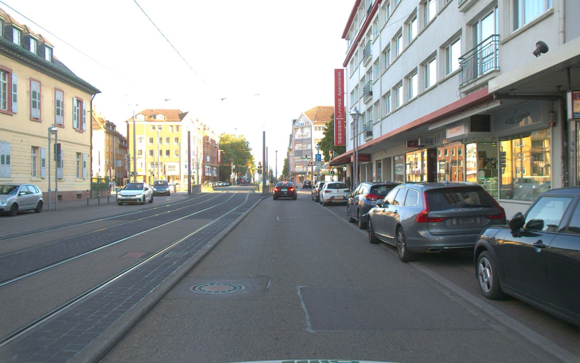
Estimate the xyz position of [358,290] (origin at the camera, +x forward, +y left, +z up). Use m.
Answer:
(6.99, -0.98, -1.48)

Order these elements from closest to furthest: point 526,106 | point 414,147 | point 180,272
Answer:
1. point 180,272
2. point 526,106
3. point 414,147

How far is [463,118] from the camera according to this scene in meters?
14.3

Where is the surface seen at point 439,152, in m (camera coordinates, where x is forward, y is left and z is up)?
(21.01, -6.44, 1.20)

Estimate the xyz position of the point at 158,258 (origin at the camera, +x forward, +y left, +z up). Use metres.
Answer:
(9.42, 2.52, -1.40)

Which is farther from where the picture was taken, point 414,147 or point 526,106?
point 414,147

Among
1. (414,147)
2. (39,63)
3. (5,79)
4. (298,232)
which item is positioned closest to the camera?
(298,232)

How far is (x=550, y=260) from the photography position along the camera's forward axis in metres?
4.96

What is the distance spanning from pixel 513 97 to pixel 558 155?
1.93 meters

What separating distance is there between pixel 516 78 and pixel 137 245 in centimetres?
900

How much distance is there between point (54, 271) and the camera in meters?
8.20

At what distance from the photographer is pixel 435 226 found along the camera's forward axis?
8.62 meters

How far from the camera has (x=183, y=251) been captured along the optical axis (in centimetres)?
1032

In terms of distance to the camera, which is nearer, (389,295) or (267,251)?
(389,295)

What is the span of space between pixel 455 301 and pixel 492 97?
7.42 metres

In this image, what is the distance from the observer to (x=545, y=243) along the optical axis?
523 centimetres

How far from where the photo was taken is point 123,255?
31.9 feet

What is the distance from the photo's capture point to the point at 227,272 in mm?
8398

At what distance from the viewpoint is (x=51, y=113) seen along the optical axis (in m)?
34.7

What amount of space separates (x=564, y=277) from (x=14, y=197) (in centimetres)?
2412

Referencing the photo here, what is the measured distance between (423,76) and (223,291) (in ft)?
63.5

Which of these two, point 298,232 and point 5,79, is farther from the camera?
point 5,79

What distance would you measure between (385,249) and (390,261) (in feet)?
5.88
